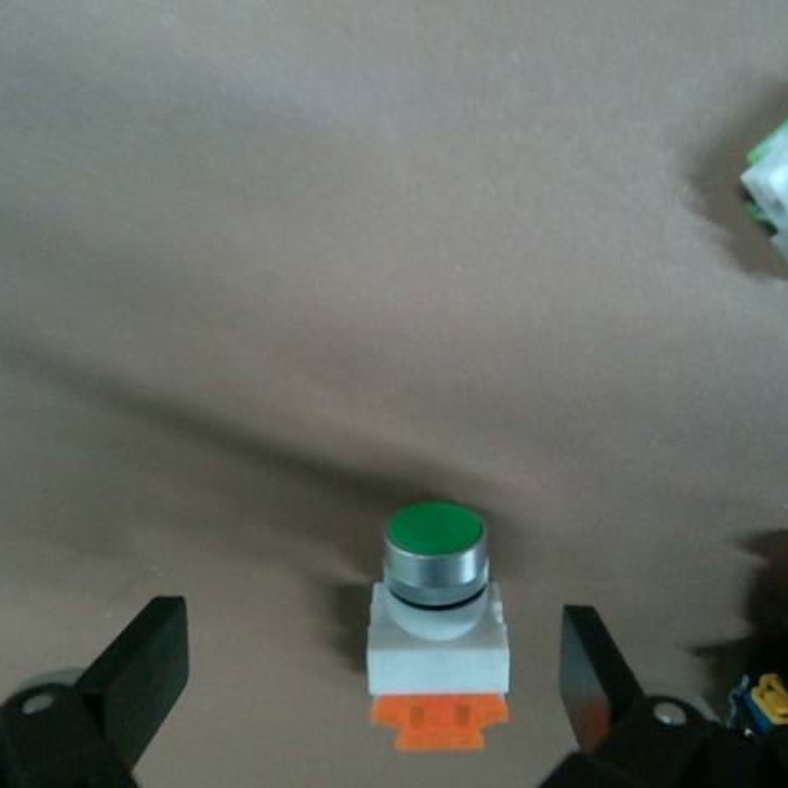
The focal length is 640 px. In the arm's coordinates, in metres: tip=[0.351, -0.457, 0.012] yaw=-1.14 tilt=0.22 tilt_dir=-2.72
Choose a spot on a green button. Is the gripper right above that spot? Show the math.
Green button: at (437, 632)
Where the gripper would land: (375, 641)
Offset right in the picture ≈ 0.016 m
Offset up in the picture ≈ 0.007 m
Picture right, in the arm's axes = (cos(yaw), sin(yaw)) = (cos(-1.14), sin(-1.14)) = (0.418, -0.909)
Picture up, in the arm's axes = (-sin(yaw), cos(yaw)) = (0.909, 0.418)
Move = offset right × picture right + offset up × picture up = 0.016 × (0.418, -0.909) + 0.007 × (0.909, 0.418) = (0.013, -0.012) m
Goal = tip + move = (0.351, -0.457) + (0.013, -0.012) = (0.364, -0.469) m
Length of the move = √(0.013² + (-0.012)²) = 0.018 m
Lined up (within 0.02 m)? 0.018 < 0.02, so yes
